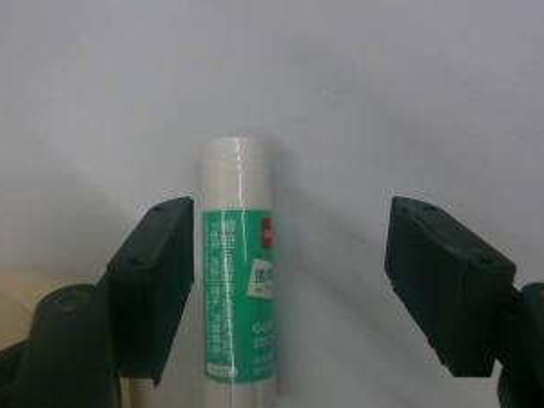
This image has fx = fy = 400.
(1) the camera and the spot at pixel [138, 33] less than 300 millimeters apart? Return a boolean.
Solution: true
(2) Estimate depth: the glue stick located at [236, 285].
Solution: Maybe 128 millimeters.
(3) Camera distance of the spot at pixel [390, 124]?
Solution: About 151 millimeters.
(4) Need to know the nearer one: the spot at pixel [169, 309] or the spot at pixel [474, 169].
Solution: The spot at pixel [169, 309].
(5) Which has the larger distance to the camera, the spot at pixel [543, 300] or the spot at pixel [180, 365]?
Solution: the spot at pixel [180, 365]
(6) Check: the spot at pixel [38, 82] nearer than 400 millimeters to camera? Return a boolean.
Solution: true
